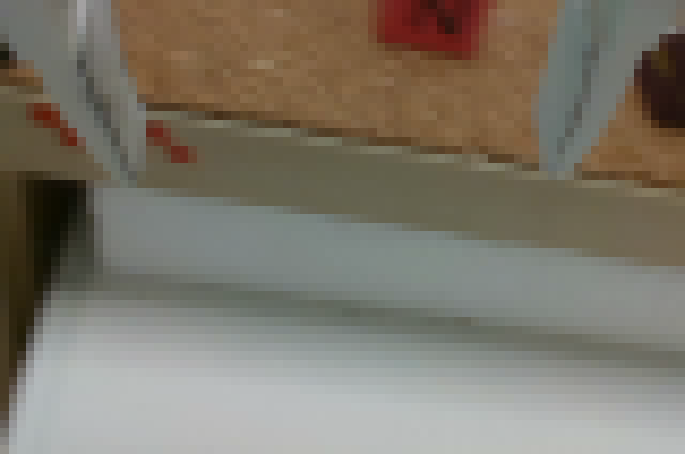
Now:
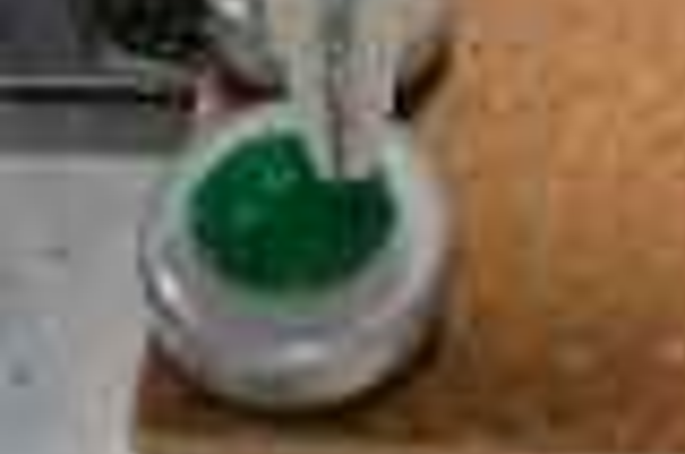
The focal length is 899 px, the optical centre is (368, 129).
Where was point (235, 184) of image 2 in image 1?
out of view
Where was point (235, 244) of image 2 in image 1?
out of view
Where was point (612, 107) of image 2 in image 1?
out of view
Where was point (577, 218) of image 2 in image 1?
out of view
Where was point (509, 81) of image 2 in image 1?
out of view
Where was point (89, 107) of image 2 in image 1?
out of view
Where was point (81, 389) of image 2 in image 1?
out of view
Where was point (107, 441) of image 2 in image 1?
out of view
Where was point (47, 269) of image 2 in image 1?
out of view
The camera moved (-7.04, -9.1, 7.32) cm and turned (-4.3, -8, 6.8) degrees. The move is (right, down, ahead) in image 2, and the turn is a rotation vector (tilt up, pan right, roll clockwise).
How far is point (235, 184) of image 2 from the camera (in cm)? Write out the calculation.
Match in image 1: out of view, so can't triangulate
Depth ≈ 19.2 cm
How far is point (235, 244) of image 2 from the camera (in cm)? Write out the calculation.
Match in image 1: out of view, so can't triangulate
Depth ≈ 18.5 cm
